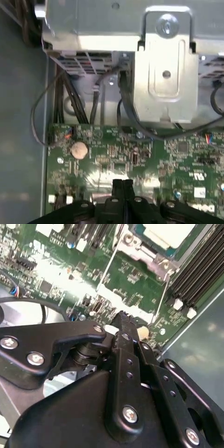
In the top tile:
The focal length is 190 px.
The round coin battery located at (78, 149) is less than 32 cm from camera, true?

Yes.

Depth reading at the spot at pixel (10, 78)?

Approx. 14.1 cm.

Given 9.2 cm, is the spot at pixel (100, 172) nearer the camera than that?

No.

